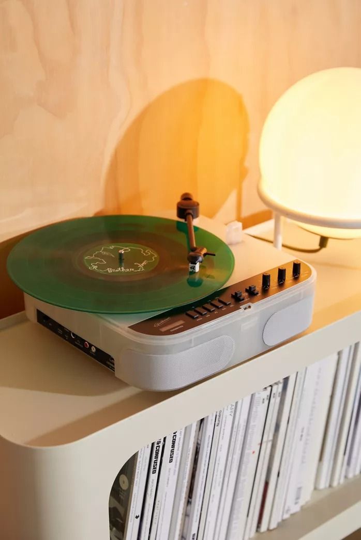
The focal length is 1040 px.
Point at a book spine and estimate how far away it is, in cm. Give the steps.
Location: (276, 452)
Opposite edges: (261, 531), (291, 374)
Apparent span = sqrt((291 - 261)^2 + (531 - 374)^2) = 160 px
Physical span: about 23.9 cm
Distance from the camera = focal length * physical span / apparent span = 1040 * 23.9 / 160 = 155.3 cm
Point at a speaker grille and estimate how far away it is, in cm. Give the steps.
Location: (175, 365)
Opposite edges: (117, 376), (232, 353)
Apparent span = sqrt((232 - 117)^2 + (376 - 353)^2) = 117 px
Physical span: about 14.3 cm
Distance from the camera = focal length * physical span / apparent span = 1040 * 14.3 / 117 = 127.1 cm
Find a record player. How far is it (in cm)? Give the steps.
Location: (161, 295)
Opposite edges: (12, 278), (311, 310)
Apparent span = sqrt((311 - 12)^2 + (310 - 278)^2) = 301 px
Physical span: about 38.8 cm
Distance from the camera = focal length * physical span / apparent span = 1040 * 38.8 / 301 = 134.1 cm
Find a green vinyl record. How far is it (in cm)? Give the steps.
Location: (113, 276)
Opposite edges: (8, 263), (233, 265)
Apparent span = sqrt((233 - 8)^2 + (265 - 263)^2) = 225 px
Physical span: about 29.8 cm
Distance from the camera = focal length * physical span / apparent span = 1040 * 29.8 / 225 = 137.7 cm
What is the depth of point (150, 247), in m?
1.427
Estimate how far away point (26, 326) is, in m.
1.440
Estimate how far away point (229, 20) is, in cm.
160.4
